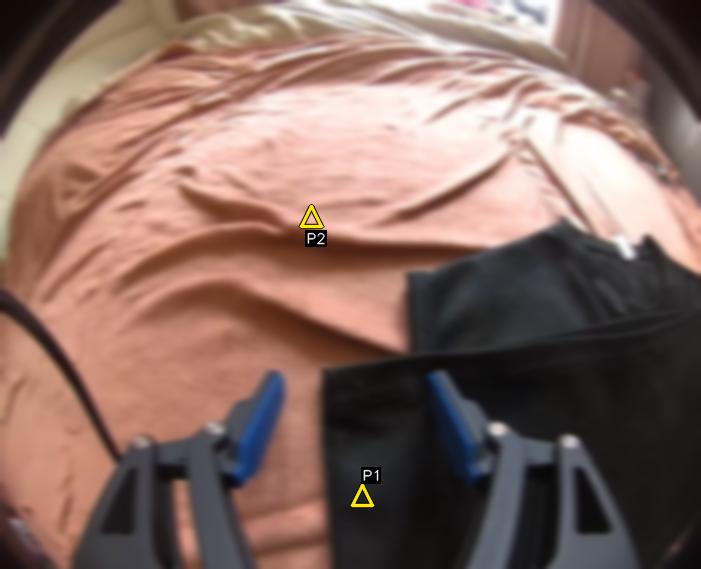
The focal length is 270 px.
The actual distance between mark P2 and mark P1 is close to 0.158 metres.
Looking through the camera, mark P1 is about 0.093 metres away.
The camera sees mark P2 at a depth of 0.165 metres.
